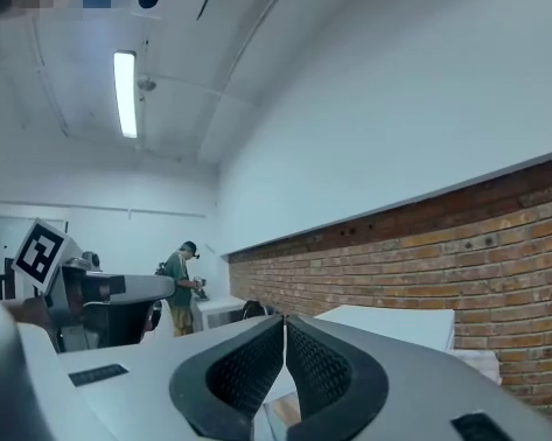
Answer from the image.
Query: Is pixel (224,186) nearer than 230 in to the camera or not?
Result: Yes.
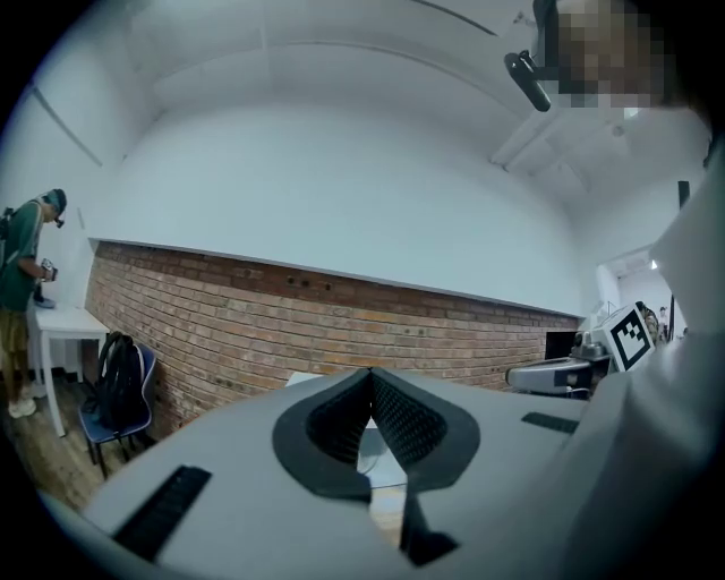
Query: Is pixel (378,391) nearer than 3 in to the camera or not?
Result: No.
